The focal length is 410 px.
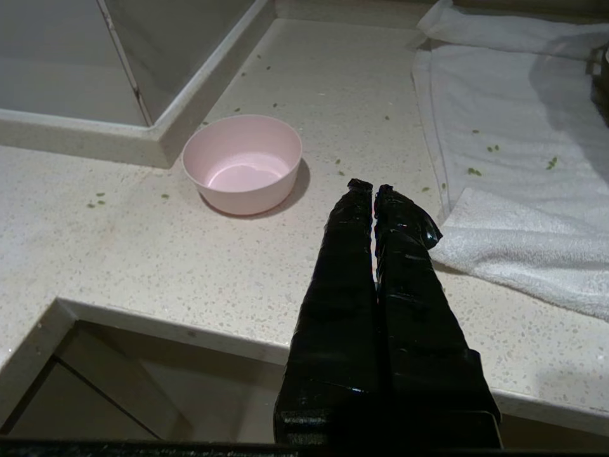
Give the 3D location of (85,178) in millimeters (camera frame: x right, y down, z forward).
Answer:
(-237, -55, 462)

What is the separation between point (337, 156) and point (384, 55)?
249mm

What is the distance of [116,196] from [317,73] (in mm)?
328

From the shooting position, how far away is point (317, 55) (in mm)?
633

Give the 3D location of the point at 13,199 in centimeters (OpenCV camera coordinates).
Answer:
(-30.5, -3.0, 44.9)

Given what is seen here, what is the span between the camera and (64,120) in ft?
1.525

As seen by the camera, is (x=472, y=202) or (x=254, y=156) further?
(x=254, y=156)

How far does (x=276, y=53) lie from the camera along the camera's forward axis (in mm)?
641

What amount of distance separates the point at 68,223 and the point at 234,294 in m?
0.194

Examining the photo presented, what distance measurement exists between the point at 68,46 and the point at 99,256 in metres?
0.197

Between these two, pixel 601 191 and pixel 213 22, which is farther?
pixel 213 22

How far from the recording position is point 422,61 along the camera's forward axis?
594mm

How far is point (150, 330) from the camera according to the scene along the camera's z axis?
1.212 feet

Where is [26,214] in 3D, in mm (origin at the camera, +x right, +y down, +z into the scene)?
(-281, -15, 434)

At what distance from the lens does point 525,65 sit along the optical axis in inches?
21.90

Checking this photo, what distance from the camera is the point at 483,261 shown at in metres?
0.345

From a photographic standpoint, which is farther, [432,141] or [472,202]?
[432,141]

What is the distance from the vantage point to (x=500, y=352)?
1.000 ft

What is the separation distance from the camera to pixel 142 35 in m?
0.411

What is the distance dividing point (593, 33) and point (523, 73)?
0.451 feet

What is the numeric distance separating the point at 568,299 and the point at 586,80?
362mm
